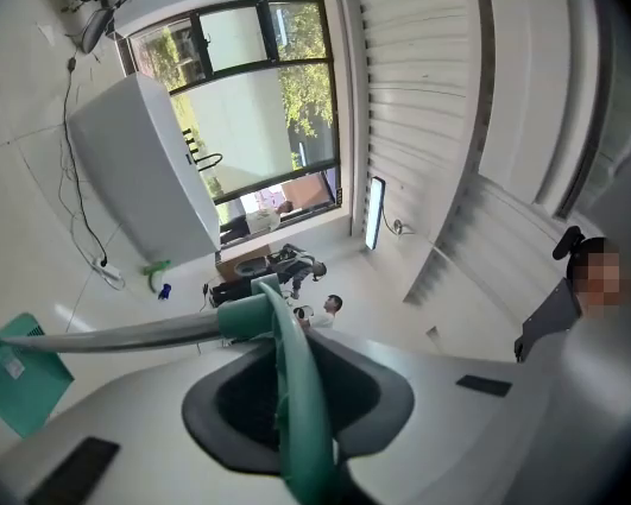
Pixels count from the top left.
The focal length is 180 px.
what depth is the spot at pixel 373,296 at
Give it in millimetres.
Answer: Roughly 5408 millimetres.
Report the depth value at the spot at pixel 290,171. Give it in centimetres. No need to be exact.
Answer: Roughly 468 centimetres.
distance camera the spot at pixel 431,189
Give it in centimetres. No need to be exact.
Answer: It's roughly 316 centimetres from the lens.
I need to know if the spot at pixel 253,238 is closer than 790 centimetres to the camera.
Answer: yep
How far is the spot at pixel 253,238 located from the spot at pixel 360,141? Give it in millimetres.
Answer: Just about 4086 millimetres.
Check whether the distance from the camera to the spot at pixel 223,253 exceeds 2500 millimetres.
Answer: yep
